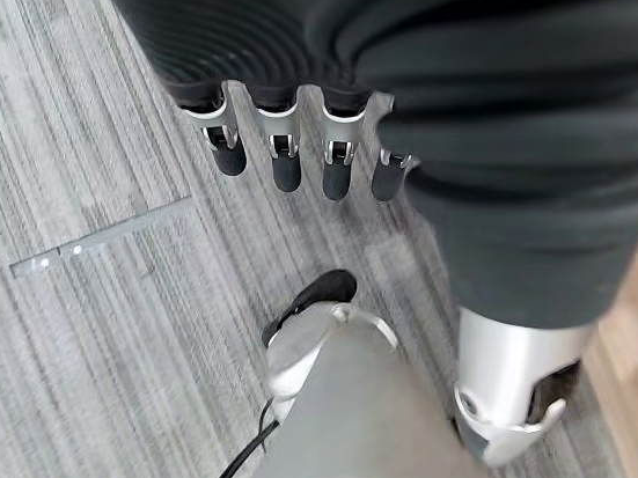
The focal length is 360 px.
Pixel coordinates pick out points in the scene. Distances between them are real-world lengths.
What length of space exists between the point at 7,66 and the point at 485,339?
806mm

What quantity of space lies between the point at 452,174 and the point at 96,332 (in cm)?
64.3

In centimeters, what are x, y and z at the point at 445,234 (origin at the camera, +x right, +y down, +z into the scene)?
(2.3, -0.1, 6.7)

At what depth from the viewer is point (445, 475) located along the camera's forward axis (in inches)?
4.51

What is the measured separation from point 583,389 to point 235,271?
62.1 cm

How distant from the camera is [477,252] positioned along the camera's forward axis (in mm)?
64

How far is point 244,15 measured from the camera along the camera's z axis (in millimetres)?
66

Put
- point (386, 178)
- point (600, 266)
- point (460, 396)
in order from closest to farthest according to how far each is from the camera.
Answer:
point (600, 266)
point (460, 396)
point (386, 178)

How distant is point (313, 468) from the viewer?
11.5cm

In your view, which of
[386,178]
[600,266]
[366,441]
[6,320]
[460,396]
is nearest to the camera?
[600,266]

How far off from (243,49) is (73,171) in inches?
25.14

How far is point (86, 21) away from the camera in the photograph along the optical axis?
2.005 feet

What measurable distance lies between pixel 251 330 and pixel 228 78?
0.53 metres

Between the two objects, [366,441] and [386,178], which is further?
[386,178]

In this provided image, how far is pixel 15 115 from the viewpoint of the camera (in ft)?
1.93

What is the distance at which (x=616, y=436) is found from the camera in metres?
0.59

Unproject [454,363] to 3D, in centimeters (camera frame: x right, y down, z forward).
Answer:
(22.5, 20.8, 58.8)

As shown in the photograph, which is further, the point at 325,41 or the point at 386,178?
the point at 386,178

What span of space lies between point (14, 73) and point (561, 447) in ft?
3.57

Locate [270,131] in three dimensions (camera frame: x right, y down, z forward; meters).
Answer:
(-0.022, -0.047, 0.165)

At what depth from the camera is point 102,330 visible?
55.9 centimetres

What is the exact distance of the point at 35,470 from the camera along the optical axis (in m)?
0.53
